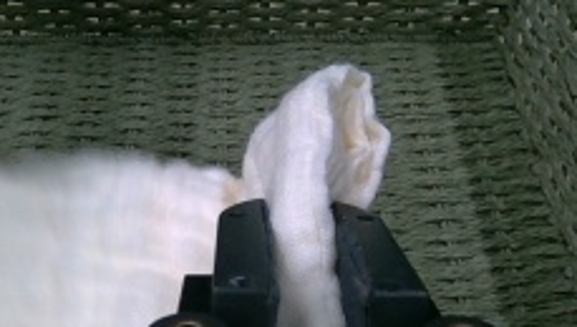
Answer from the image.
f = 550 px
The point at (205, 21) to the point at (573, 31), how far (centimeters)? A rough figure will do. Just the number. 19
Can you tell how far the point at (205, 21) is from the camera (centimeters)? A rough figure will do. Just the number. 32
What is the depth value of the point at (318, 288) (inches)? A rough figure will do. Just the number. 3
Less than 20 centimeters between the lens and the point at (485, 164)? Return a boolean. false
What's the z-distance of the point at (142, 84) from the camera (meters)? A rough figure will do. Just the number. 0.31
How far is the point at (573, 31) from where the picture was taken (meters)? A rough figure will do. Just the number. 0.28
